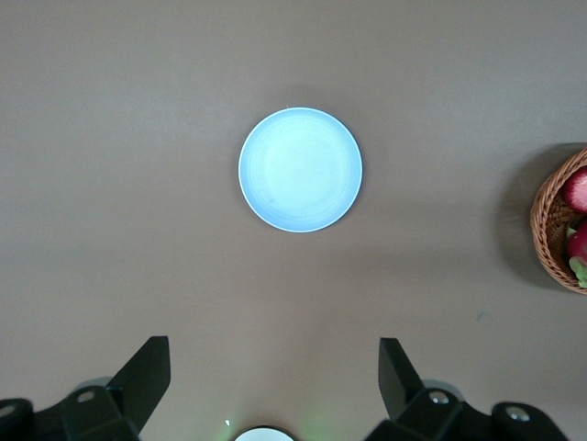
Question: Is the width of the blue plate at pixel (x=300, y=165) under 10 cm? Return a boolean.
Answer: False

Question: Toward which side of the frame must the blue plate at pixel (x=300, y=165) be moved to get to the wicker basket at pixel (x=551, y=216)? Say left or right.
Answer: Right.

